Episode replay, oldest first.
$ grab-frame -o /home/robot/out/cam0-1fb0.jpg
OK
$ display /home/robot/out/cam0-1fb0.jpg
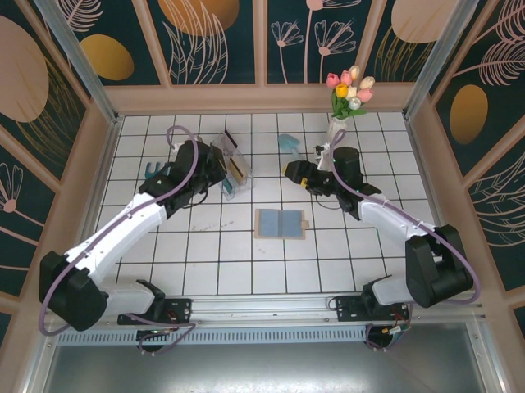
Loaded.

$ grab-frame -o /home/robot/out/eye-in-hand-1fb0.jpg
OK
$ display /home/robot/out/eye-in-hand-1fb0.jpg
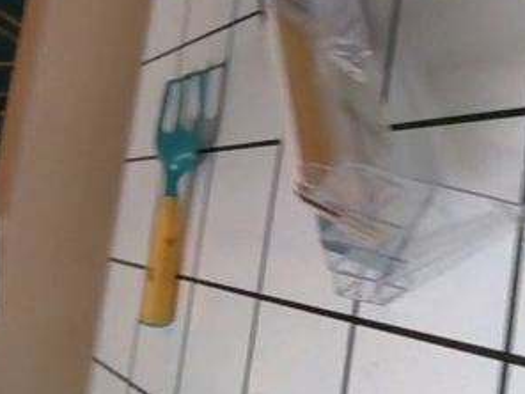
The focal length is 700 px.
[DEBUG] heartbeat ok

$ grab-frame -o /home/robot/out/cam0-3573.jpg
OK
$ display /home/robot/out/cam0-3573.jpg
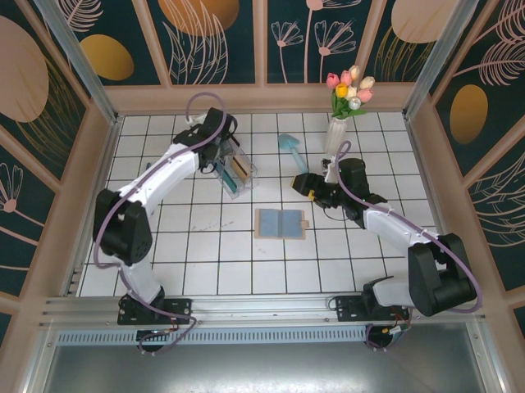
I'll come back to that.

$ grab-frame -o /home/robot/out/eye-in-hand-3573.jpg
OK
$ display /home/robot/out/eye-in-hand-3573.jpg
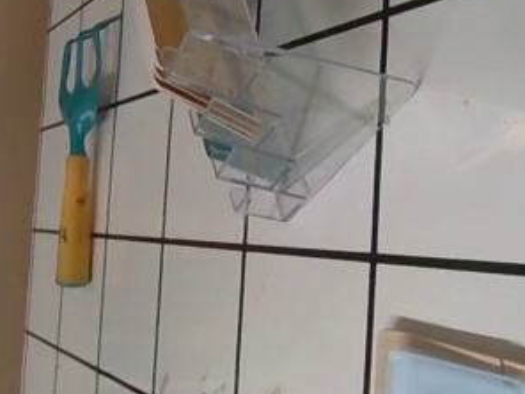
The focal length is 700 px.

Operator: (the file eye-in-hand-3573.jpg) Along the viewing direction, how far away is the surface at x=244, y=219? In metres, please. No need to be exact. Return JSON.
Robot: {"result_m": 0.37}
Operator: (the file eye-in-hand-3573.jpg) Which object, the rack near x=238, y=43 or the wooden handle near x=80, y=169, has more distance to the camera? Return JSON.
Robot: {"result": "wooden handle"}
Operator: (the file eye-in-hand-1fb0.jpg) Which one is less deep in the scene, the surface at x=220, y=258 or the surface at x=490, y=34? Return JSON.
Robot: {"result": "surface at x=490, y=34"}
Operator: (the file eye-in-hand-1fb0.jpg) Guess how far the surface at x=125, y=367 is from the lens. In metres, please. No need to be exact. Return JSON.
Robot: {"result_m": 0.62}
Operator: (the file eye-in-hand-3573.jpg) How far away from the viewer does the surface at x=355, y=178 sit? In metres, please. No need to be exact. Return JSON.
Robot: {"result_m": 0.29}
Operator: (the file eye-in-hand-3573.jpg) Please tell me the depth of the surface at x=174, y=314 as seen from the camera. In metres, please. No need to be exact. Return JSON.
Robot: {"result_m": 0.43}
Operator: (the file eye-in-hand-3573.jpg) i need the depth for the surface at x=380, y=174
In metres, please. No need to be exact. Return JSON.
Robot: {"result_m": 0.28}
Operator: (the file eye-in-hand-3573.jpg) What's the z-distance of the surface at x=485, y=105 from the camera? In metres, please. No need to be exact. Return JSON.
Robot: {"result_m": 0.24}
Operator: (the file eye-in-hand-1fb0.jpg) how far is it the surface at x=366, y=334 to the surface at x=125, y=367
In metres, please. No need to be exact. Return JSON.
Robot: {"result_m": 0.34}
